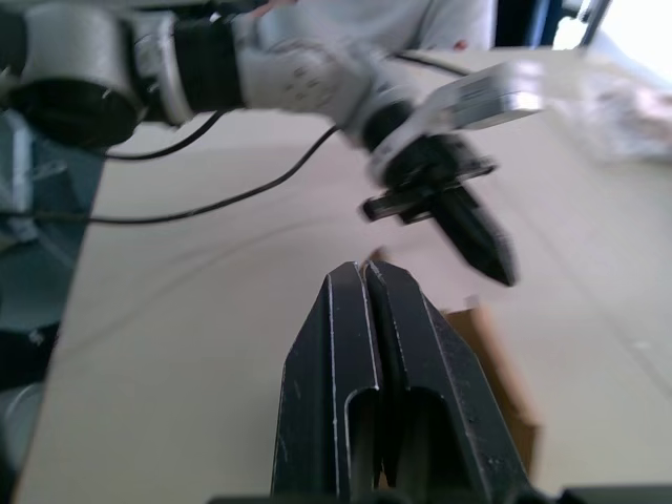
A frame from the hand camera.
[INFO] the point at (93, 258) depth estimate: 30.2cm
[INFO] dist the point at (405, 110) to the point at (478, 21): 70.1cm
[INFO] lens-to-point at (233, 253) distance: 30.5cm
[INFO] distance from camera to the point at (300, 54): 23.4cm
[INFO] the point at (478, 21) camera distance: 79.9cm
